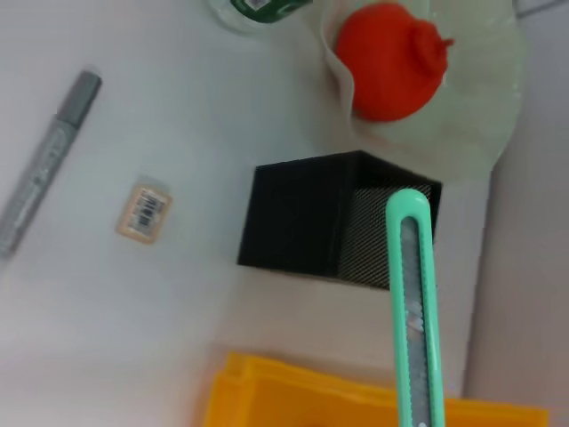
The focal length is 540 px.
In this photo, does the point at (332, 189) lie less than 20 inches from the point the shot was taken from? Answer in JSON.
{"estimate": true}
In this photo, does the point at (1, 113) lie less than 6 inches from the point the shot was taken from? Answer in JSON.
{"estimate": false}
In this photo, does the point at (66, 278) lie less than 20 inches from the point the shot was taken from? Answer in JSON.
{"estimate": true}
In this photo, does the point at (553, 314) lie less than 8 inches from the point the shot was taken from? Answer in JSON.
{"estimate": false}
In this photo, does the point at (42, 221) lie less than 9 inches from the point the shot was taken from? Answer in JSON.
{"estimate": false}
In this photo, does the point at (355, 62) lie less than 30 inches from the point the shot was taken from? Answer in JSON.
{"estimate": true}
